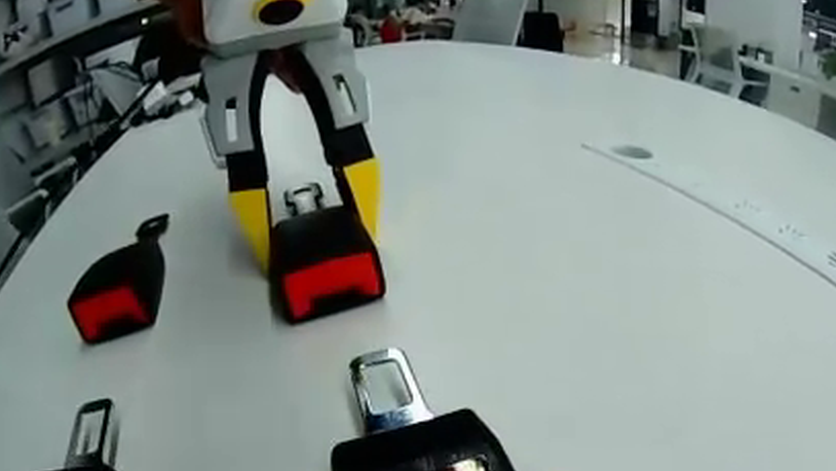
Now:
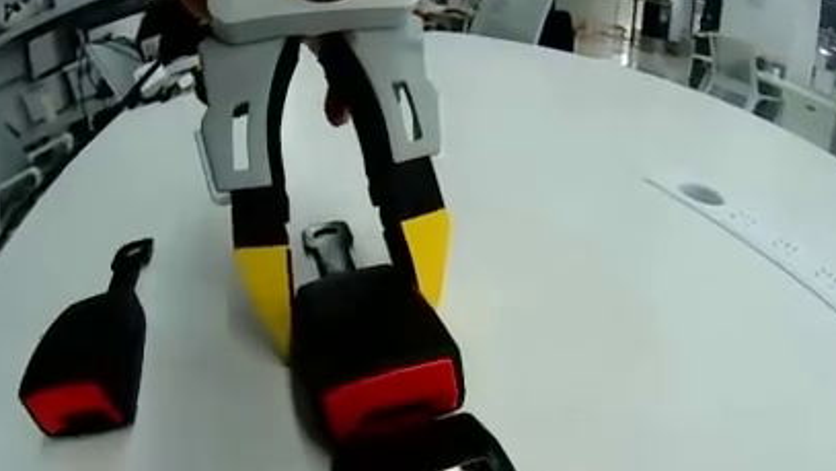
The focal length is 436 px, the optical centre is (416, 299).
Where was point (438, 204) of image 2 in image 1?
[370, 155]
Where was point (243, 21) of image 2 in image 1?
[228, 42]
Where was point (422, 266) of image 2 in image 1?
[360, 198]
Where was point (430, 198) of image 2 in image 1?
[364, 151]
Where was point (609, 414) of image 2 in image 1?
[512, 297]
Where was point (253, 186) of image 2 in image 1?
[241, 150]
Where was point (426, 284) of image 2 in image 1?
[364, 212]
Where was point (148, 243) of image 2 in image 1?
[165, 218]
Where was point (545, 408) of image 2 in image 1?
[459, 293]
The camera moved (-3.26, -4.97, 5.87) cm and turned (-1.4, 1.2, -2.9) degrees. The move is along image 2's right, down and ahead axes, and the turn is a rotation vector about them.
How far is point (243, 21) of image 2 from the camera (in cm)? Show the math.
Same point in image 1: (228, 42)
Lens distortion: too large to triangulate
Depth ≈ 11.4 cm
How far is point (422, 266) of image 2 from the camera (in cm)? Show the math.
Same point in image 1: (360, 198)
Lens distortion: small
With the camera's turn undone = (360, 198) rotated by (1.4, -1.2, 2.9) degrees = (356, 183)
Shift in y = 183 - 266 = -83 px
Pixels from centre = 183 - 299 = -116 px
Depth = (focal length * move down - pixels from centre * move ahead) / shift = (436 * (-4.97) - (-116) * 5.87) / (-83) = (-2166.92 - (-680.92)) / (-83) = -1486 / (-83) = 17.9 cm
